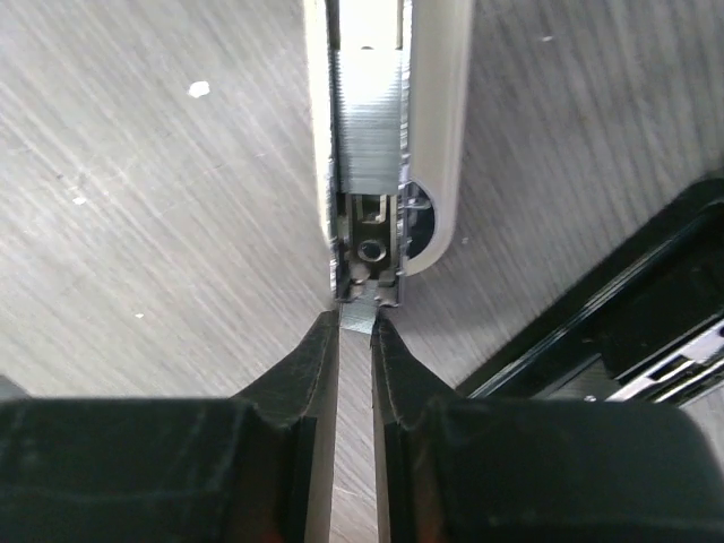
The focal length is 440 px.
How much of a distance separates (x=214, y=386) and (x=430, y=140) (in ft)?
0.469

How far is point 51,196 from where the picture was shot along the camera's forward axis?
0.471 ft

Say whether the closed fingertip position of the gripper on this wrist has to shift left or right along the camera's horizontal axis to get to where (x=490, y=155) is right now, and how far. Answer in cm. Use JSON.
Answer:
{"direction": "right", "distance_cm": 3.5}

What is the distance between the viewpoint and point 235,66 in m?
0.109

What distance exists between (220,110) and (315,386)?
0.077 m

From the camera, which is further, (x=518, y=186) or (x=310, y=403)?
(x=518, y=186)

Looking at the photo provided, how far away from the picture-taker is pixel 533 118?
0.104 metres

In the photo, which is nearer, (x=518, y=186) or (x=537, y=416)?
(x=537, y=416)

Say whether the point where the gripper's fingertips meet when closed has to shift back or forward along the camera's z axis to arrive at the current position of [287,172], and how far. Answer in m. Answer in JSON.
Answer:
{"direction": "back", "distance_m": 0.026}

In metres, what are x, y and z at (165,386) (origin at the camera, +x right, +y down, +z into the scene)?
(-0.089, 0.052, 0.198)

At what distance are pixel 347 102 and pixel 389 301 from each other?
1.71 inches

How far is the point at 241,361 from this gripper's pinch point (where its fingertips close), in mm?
57

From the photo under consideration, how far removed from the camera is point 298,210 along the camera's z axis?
13.1 centimetres

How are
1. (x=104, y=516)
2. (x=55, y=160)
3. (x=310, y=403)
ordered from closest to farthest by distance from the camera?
(x=104, y=516)
(x=310, y=403)
(x=55, y=160)

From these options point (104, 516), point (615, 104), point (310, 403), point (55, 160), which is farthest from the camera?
point (55, 160)

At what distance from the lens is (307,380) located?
8.8cm

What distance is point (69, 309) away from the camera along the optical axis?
17.7 centimetres

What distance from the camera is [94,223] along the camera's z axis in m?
0.147

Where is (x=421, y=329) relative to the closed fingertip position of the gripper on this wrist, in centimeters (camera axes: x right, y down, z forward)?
(2.2, 0.2, 0.1)

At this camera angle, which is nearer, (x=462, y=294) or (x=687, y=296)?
(x=687, y=296)

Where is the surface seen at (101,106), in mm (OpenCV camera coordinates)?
(-73, -46, 122)

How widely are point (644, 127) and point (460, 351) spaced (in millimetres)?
86

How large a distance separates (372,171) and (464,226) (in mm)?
46

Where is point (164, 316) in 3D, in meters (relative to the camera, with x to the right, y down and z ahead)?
(-0.076, 0.017, 0.169)

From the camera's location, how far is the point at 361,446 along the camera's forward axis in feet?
0.652

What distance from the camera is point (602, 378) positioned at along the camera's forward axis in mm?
117

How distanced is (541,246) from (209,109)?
0.097 meters
